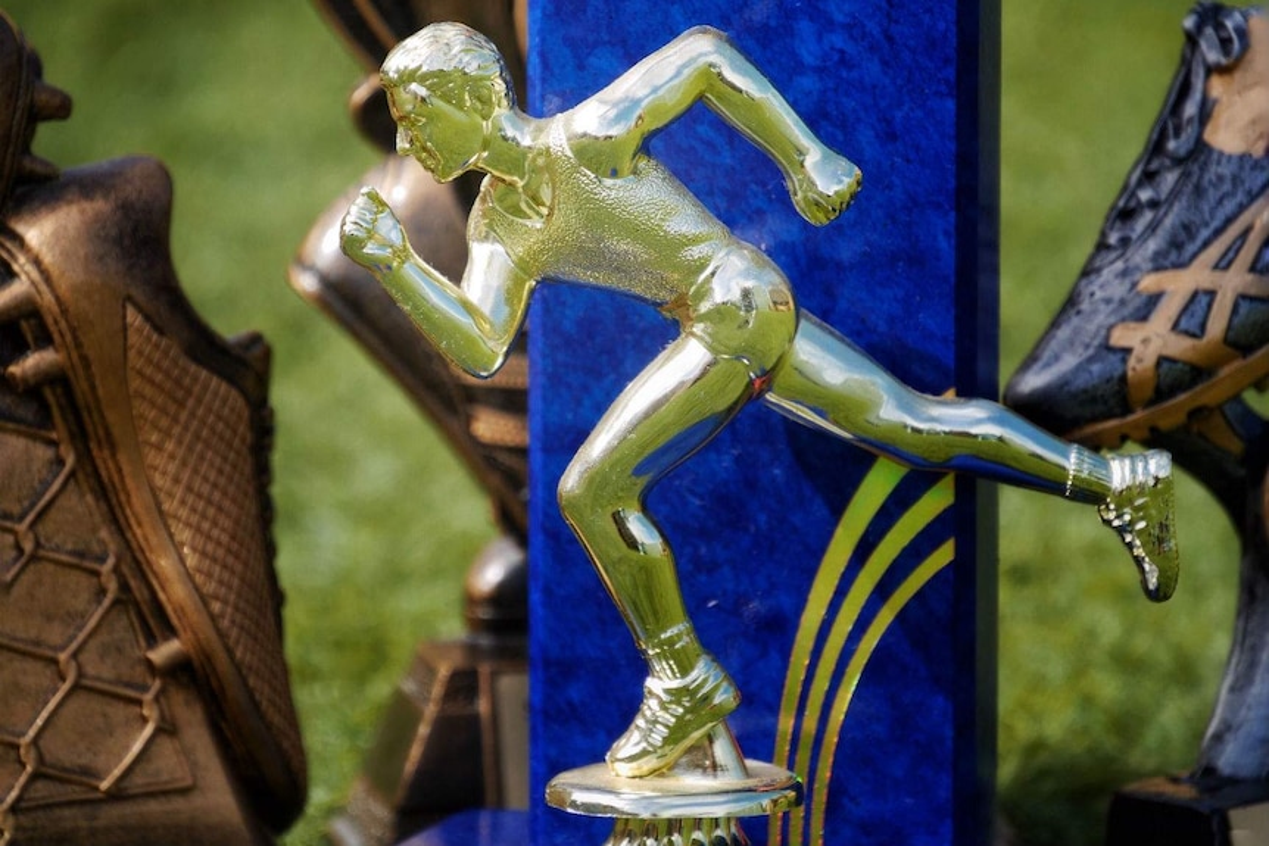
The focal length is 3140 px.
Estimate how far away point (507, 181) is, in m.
0.434
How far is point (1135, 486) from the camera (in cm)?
44.0
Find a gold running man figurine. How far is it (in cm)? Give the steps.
Pixel: (719, 312)
Edges: (383, 65), (1166, 595)
Size in the image = √((1166 - 383)² + (595 - 65)²) = 946 px
Actual size ≈ 13.0 cm
Depth = focal length · actual size / size in the image = 3140 · 13.0 / 946 = 43.2 cm
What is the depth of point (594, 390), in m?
0.474
